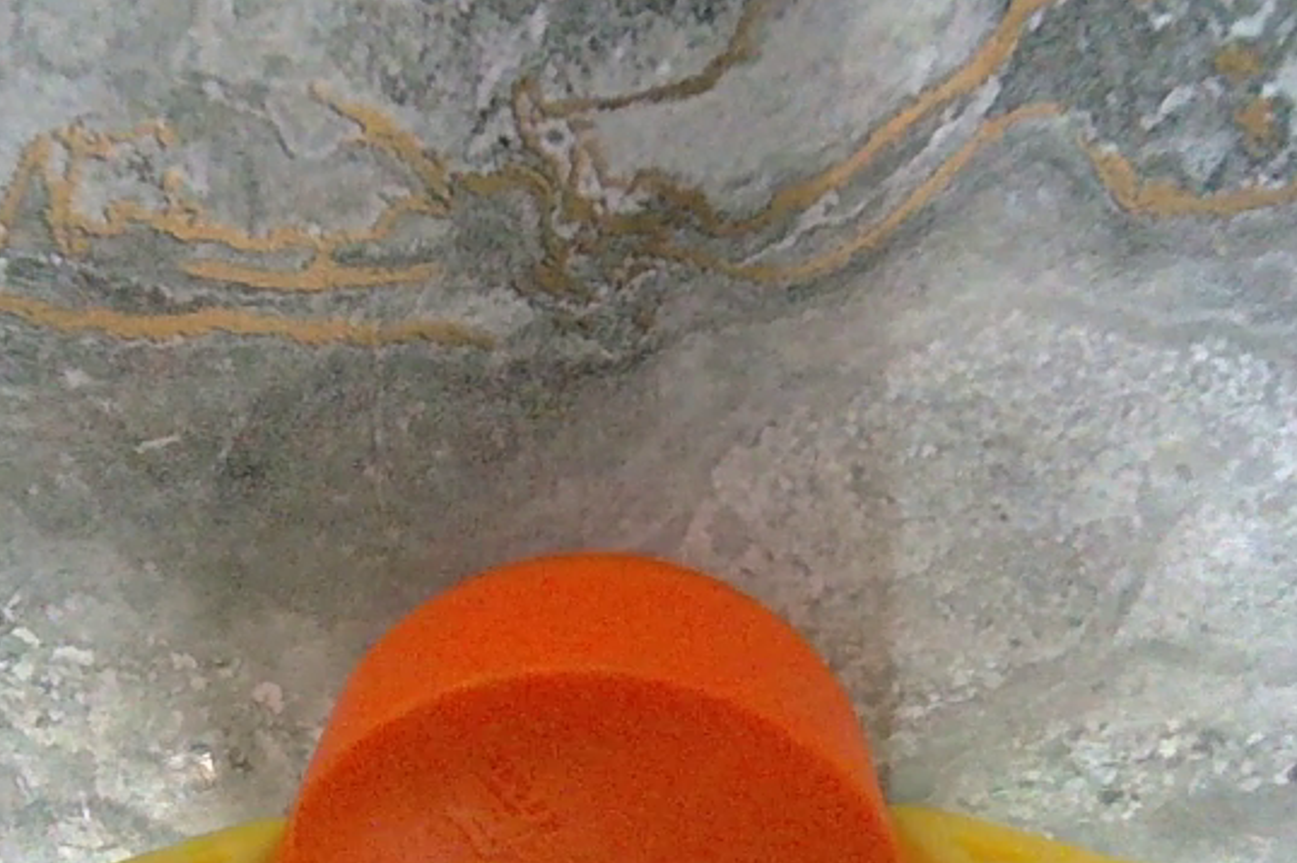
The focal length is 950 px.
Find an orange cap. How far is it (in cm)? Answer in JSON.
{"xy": [591, 847], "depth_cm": 7.4}
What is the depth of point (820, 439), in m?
0.077
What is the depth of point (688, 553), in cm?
8.2
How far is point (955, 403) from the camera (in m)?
0.076
